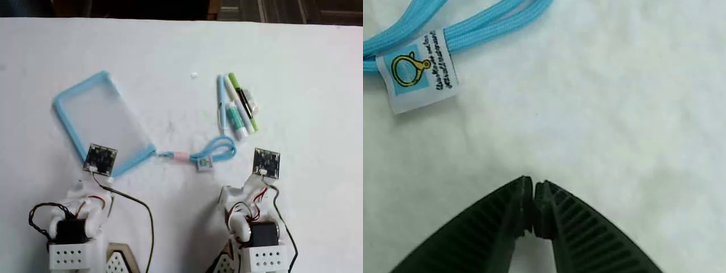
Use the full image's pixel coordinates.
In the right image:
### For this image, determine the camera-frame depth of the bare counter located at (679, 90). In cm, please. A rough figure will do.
About 14 cm.

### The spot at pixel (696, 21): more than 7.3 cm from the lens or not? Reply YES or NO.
YES.

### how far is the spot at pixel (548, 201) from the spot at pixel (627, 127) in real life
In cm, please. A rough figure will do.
About 5 cm.

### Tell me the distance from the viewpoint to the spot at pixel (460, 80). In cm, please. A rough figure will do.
About 16 cm.

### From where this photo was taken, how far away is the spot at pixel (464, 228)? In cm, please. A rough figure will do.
About 11 cm.

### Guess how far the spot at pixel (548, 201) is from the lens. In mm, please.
About 122 mm.

